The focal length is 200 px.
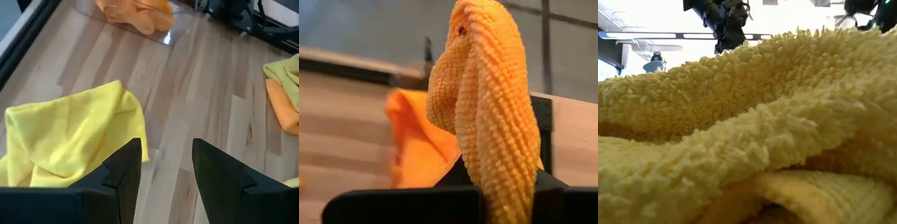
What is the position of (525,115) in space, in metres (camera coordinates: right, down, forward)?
(0.026, 0.001, 0.065)

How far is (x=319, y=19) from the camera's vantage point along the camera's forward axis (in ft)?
4.805

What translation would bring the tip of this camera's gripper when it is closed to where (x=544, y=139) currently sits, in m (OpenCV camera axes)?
(0.142, 0.028, 0.223)

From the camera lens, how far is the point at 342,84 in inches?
13.72

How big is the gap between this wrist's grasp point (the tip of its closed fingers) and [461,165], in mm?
39

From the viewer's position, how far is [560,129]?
346 millimetres

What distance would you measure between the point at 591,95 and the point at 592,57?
1.283ft

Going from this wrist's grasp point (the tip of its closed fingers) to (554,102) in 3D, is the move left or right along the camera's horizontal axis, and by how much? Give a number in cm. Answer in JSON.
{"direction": "right", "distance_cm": 17.7}

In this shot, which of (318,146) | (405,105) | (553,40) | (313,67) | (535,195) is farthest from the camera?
(553,40)

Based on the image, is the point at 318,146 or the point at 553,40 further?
the point at 553,40

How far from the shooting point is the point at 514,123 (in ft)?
0.205

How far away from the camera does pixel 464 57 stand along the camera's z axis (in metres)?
0.086

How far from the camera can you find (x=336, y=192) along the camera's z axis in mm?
292

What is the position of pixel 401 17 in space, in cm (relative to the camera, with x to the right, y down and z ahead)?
(-34.0, -69.2, 152.5)

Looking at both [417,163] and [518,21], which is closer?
[417,163]

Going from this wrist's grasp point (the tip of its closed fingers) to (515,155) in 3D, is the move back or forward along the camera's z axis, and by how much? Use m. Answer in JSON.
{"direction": "back", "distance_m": 0.048}

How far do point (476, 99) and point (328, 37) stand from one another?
163.2 cm

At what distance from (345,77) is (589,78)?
1.715m

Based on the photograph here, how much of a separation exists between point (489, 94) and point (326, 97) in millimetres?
342

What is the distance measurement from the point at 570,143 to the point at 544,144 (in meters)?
0.058

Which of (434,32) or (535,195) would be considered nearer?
(535,195)

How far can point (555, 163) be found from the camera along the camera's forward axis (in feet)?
1.065

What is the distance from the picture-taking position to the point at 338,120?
0.327 metres

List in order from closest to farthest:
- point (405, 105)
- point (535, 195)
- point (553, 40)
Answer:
point (535, 195) < point (405, 105) < point (553, 40)

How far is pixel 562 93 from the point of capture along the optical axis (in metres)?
1.398

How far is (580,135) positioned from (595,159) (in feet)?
0.160

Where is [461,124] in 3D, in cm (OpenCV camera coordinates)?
(0.5, 0.5, 7.8)
